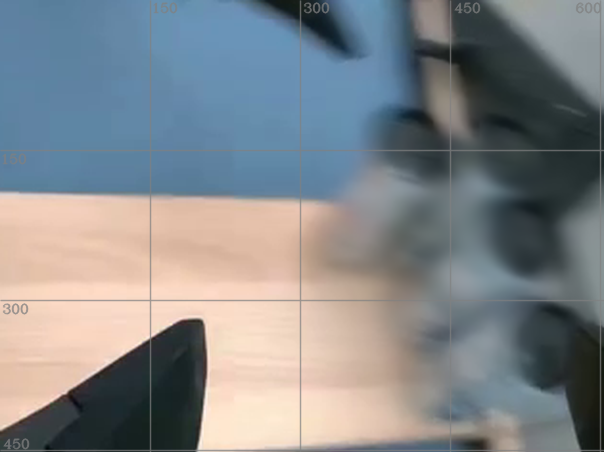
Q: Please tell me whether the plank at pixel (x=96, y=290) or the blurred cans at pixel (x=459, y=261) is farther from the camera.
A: the plank
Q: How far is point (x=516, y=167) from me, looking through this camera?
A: ~38.3 cm
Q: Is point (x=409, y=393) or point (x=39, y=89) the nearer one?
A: point (x=409, y=393)
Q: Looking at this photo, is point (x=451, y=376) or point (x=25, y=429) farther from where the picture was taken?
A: point (x=451, y=376)
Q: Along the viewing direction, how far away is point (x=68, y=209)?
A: ~47.8 cm
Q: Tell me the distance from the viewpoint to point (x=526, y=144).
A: ~39.6 cm
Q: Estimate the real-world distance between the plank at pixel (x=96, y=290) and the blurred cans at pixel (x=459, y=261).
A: ~25.8 cm
